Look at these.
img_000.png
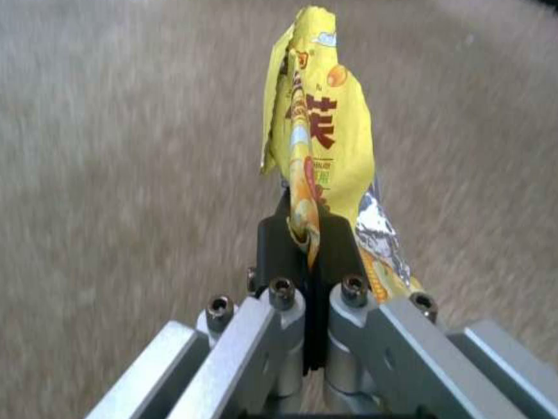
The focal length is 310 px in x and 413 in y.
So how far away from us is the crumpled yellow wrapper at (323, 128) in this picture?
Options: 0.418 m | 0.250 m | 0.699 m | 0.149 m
0.149 m
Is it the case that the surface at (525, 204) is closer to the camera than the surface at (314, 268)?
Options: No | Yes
No
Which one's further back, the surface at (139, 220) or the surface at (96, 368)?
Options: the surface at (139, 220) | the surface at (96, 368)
the surface at (139, 220)
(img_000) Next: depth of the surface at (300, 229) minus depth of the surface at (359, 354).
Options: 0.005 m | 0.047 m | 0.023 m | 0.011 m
0.023 m
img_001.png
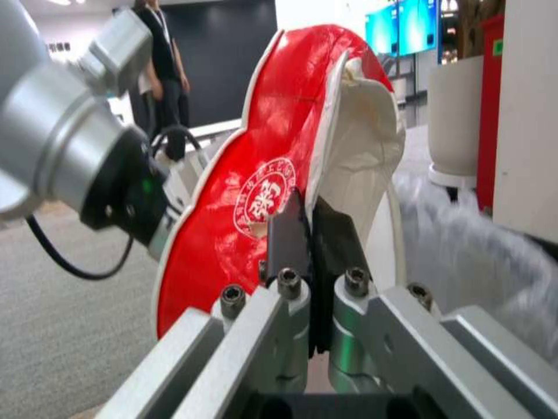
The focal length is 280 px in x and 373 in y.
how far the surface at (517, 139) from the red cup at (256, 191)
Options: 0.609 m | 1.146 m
1.146 m
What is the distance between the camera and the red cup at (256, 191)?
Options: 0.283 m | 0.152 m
0.152 m
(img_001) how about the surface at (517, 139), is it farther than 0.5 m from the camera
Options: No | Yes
Yes
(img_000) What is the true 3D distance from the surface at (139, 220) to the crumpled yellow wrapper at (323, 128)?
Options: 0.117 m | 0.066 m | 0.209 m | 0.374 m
0.117 m
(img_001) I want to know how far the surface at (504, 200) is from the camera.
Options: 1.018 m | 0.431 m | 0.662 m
1.018 m
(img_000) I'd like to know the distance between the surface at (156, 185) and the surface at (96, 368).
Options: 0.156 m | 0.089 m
0.089 m
